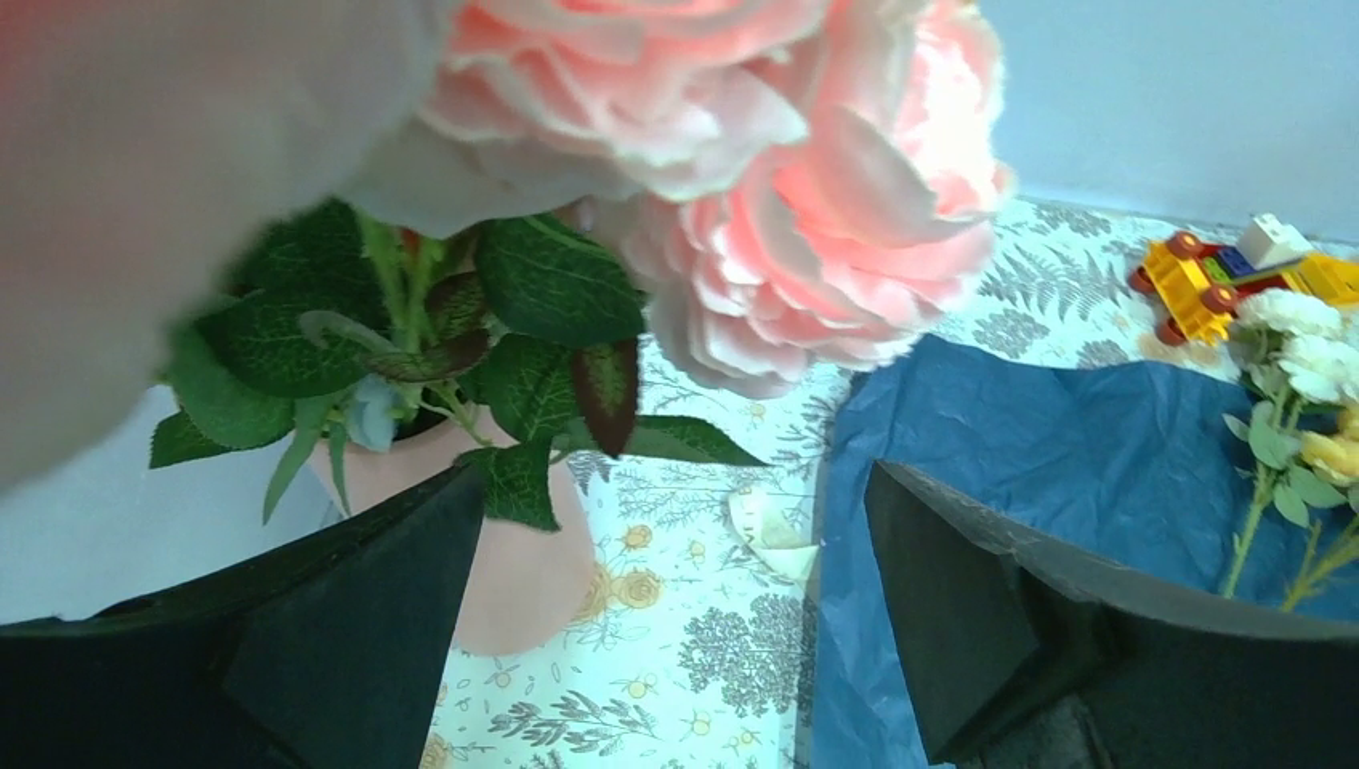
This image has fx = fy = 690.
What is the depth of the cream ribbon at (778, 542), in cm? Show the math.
True span ~ 8.0 cm
Endpoints: (735, 492), (809, 577)
Apparent span = sqrt((809 - 735)**2 + (577 - 492)**2) = 113 px
Depth = focal length * true span / apparent span = 690 * 8.0 / 113 = 48.8 cm
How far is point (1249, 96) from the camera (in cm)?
61.6
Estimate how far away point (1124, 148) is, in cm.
67.6
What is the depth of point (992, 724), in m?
0.09
